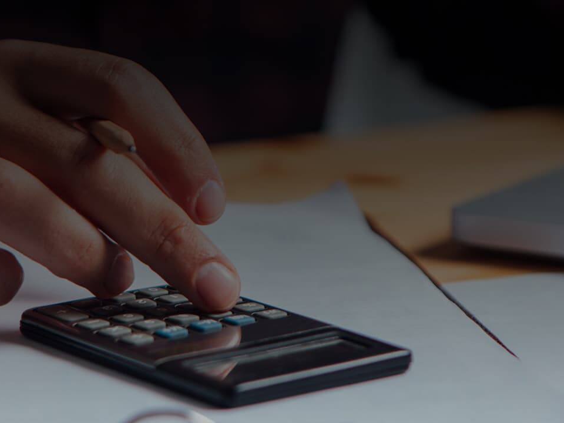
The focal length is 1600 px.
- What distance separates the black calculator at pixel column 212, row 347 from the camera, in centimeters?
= 45.1
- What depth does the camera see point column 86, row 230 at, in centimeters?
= 51.2
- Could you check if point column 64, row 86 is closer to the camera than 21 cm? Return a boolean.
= false
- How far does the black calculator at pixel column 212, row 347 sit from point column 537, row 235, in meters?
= 0.191
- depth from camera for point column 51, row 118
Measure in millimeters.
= 526
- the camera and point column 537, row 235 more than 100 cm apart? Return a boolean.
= false
